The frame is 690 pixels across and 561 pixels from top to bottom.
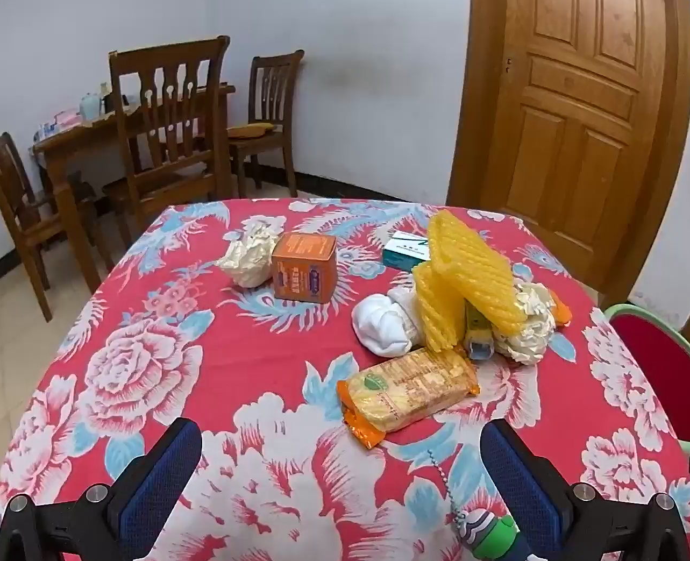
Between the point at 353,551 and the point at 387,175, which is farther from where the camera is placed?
the point at 387,175

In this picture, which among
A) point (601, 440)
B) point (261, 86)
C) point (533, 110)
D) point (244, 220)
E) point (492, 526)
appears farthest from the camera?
point (261, 86)

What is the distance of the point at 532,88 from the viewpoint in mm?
1180

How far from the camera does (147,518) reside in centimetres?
5.7

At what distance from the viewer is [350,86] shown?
60.79 inches

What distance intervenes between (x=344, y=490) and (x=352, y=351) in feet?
0.350

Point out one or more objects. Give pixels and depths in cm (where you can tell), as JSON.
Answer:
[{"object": "yellow foam net", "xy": [464, 275]}, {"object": "orange-ended cracker packet", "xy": [405, 388], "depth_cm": 18.9}, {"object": "table", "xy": [265, 366], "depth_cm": 22.6}]

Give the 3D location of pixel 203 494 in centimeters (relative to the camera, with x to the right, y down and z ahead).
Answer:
(-8.0, 11.6, 14.4)

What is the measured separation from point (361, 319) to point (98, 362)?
0.726 feet

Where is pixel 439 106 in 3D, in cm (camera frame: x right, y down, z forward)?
(42.4, -81.3, 133.6)

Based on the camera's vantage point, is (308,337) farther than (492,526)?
Yes

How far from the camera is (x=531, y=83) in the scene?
1.168 meters

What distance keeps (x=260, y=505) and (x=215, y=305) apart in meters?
0.184

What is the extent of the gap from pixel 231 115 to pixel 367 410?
2464 millimetres

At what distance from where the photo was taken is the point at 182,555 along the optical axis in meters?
0.111

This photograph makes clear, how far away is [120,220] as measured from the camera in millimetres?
1206

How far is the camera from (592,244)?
129.5 cm

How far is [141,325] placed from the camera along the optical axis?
0.255m
